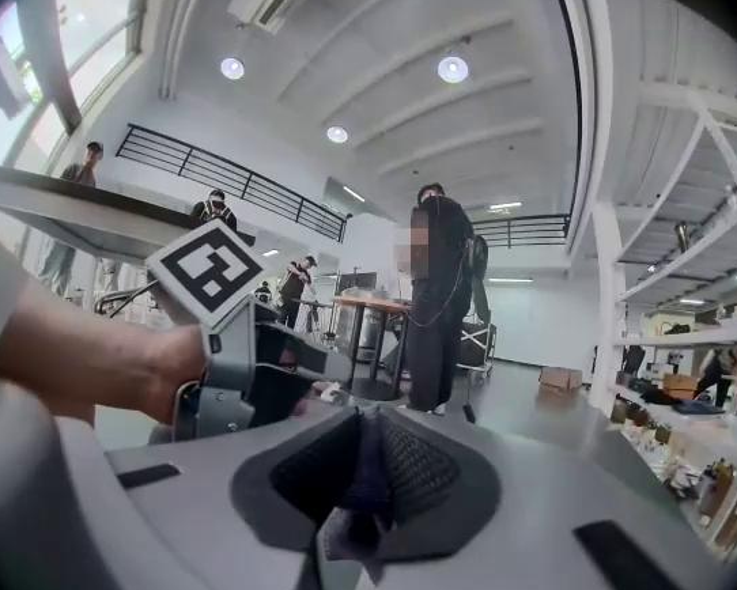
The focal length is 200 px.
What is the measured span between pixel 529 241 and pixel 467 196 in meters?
3.307

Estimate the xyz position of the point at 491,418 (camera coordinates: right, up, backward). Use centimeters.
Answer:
(95.4, -93.8, -128.7)

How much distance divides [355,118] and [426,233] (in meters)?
5.909

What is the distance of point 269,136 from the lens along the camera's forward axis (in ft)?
15.034

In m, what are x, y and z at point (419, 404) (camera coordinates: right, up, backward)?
(0.314, -0.667, -1.135)

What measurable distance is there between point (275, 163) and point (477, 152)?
5728 millimetres

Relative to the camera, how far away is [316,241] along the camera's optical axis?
5662mm

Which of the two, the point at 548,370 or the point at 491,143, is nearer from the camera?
the point at 548,370

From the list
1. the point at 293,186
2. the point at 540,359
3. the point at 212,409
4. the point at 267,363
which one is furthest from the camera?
the point at 293,186

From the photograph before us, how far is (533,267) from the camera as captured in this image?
397.1cm

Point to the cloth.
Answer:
(361,490)

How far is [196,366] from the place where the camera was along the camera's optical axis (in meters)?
0.109

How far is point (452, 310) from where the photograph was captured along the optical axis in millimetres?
1175

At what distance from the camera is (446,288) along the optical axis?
1.177 meters

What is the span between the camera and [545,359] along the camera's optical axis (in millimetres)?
4065

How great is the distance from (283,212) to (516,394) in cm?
604.9

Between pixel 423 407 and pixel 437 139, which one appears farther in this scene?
pixel 437 139

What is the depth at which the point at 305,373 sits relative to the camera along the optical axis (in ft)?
0.535
